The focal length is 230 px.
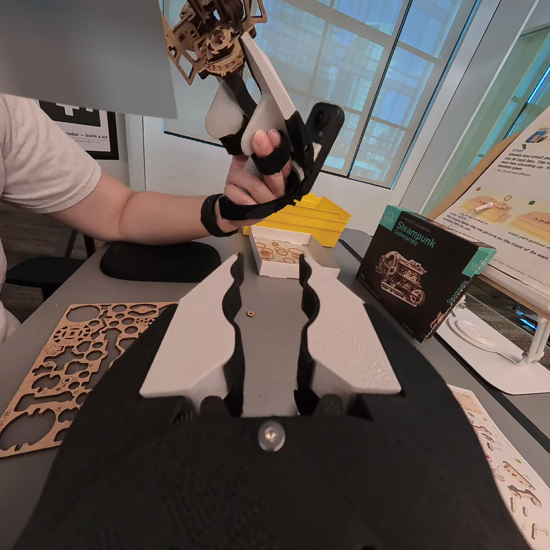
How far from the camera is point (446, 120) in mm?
2795

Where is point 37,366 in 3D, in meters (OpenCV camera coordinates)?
(-0.219, 0.084, 0.213)

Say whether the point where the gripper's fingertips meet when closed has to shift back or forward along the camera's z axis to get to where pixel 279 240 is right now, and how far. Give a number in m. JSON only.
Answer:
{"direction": "forward", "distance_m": 0.465}

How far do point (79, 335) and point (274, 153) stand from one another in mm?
282

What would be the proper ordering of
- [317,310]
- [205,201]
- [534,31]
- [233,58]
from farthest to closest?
[534,31] > [205,201] > [233,58] > [317,310]

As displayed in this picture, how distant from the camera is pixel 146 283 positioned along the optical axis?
0.35m

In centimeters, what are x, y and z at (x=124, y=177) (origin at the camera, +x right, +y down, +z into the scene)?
(-162.8, -105.4, 250.1)

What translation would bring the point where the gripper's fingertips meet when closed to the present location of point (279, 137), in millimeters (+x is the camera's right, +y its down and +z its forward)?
(6, -118, 67)

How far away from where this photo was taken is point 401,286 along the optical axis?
41.1 centimetres

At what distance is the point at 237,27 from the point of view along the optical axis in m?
0.17

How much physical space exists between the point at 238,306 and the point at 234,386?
0.17m

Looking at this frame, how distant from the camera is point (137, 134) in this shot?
2.37 meters

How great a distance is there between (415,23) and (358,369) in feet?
12.49

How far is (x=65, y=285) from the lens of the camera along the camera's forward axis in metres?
0.31

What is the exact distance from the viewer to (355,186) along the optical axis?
311.4 centimetres

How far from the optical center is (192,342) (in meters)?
0.08

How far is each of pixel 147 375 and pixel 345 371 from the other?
5.7 centimetres

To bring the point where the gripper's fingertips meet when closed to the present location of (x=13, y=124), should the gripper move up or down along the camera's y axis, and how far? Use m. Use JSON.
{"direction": "up", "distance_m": 0.157}

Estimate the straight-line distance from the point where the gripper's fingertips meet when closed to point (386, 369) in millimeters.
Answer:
101

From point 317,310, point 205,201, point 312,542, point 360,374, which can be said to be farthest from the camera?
point 205,201

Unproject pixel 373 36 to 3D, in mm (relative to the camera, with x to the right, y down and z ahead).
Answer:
(1018, -2477, 2394)

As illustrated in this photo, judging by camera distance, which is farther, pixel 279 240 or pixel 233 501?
pixel 279 240

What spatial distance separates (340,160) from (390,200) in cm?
95.9

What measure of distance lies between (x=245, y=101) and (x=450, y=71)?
3.76m

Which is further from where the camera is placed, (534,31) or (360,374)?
(534,31)

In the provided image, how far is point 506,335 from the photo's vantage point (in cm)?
196.1
